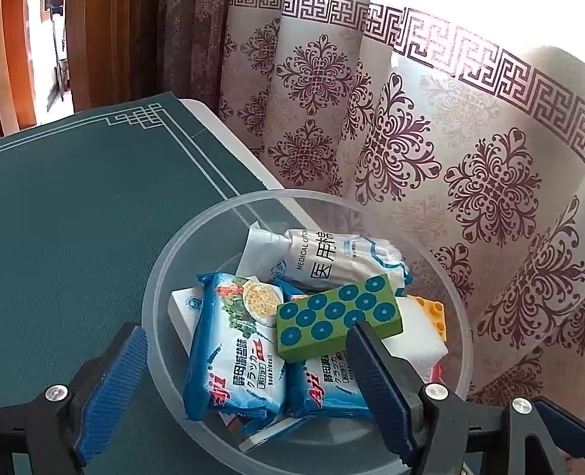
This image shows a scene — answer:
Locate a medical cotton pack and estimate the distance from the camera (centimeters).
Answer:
(331, 257), 21.5 centimeters

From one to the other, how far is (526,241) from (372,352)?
0.289 meters

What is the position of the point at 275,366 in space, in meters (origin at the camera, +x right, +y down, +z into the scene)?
(-0.007, 0.061, 0.146)

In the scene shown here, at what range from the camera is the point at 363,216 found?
0.919ft

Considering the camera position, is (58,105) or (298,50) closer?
(298,50)

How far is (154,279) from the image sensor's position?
18.5 cm

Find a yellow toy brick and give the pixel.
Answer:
(435, 315)

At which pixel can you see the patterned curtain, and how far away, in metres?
[483, 134], 0.278 metres

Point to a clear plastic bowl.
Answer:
[163, 281]

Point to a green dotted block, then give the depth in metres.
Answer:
(338, 315), 0.153 metres

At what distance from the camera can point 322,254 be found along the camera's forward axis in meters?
0.215

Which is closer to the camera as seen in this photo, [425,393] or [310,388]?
[425,393]

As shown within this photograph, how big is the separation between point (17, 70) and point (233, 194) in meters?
2.348

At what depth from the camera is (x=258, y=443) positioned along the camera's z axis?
0.434 ft

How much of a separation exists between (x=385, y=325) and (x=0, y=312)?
0.261m

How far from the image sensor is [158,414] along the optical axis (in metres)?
0.158

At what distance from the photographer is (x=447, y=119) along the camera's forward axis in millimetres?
266

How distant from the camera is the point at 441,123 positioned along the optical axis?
0.883ft

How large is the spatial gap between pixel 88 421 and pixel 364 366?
8.3 centimetres

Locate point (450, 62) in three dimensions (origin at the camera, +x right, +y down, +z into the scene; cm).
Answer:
(14.5, -15.2, 23.2)

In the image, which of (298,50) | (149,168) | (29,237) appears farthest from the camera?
(298,50)

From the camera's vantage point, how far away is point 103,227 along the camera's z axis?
0.807ft

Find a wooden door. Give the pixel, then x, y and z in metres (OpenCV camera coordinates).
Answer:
(110, 2), at (-0.315, -0.439, 0.407)
